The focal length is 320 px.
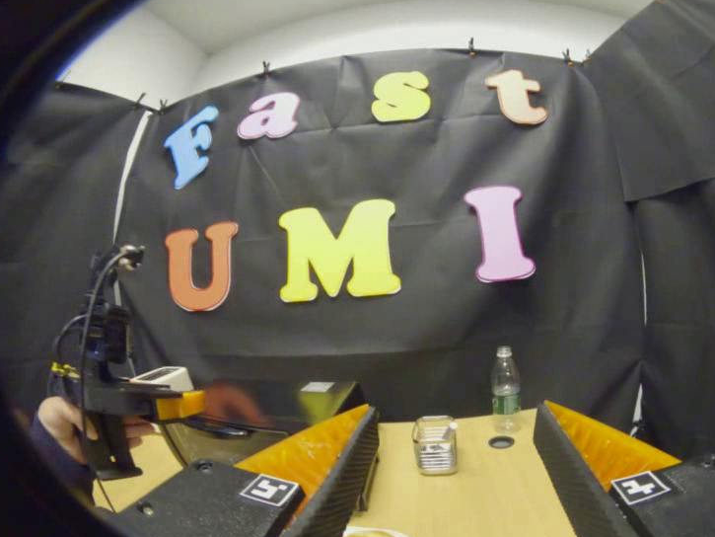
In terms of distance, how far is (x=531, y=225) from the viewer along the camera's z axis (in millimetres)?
781

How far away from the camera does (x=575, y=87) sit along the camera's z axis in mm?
804

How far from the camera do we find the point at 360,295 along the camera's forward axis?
2.935 feet

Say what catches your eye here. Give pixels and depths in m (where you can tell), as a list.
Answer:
- oven [261,420]: 0.403 m
- small glass holder [435,443]
- bottle [505,384]: 0.545 m

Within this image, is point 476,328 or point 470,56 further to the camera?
point 470,56

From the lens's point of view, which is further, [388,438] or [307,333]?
[307,333]

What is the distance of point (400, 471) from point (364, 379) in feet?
1.215

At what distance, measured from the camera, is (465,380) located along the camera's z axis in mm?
772

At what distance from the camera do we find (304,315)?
2.973ft

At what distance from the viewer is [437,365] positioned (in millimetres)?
797

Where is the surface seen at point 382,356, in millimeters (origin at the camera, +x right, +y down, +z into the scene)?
(59, 271, 835)

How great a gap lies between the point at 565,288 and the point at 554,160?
0.459 meters

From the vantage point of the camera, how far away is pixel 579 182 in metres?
0.761

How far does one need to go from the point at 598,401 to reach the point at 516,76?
4.409 ft

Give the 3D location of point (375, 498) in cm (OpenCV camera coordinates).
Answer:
(-0.7, 42.9, 40.2)

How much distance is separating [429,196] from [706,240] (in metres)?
0.793

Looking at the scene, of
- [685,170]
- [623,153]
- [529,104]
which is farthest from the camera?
[529,104]

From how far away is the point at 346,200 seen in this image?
964mm
